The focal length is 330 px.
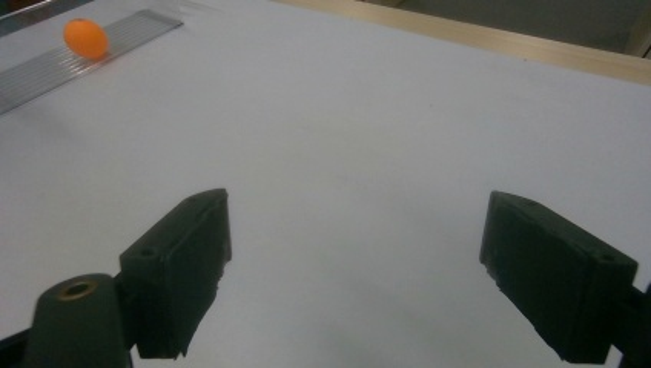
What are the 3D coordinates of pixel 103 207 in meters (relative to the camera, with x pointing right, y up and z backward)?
(-0.160, -0.017, -0.239)

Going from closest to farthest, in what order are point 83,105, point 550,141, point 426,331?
1. point 426,331
2. point 550,141
3. point 83,105

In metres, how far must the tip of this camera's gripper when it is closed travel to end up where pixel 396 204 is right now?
0.120

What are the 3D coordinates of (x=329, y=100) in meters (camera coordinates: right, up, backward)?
(0.004, 0.076, -0.305)

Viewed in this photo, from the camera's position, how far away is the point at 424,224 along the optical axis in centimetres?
21.3

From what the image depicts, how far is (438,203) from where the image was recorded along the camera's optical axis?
0.223 meters

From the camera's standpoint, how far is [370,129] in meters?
0.275

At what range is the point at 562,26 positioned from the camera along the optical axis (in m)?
1.652

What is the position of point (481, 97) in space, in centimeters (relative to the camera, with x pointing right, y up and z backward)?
(13.8, 7.6, -29.3)

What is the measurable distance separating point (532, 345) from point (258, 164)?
203 mm

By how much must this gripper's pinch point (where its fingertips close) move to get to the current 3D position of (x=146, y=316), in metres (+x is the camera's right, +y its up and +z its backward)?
(-0.038, -0.015, 0.058)

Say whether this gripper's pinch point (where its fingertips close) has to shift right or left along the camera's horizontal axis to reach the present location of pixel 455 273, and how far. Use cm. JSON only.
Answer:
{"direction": "right", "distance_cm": 6.6}

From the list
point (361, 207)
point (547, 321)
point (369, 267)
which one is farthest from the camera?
point (361, 207)

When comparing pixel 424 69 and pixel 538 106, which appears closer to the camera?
pixel 538 106

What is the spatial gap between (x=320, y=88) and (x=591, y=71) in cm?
26.4

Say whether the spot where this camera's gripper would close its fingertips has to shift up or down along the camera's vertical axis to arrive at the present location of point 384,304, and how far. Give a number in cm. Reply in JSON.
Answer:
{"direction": "down", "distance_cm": 6.0}

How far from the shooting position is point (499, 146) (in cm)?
25.3

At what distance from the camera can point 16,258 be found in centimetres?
21.6

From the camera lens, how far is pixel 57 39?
427 millimetres

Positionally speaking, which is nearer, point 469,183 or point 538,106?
point 469,183

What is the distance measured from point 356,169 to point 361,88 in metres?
0.103

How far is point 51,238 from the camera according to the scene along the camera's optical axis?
224mm

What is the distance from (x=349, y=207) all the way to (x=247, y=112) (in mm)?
139

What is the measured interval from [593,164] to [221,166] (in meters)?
0.272

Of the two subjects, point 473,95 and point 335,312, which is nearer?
point 335,312

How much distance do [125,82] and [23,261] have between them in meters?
0.208

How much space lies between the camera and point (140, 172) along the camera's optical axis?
26.0cm
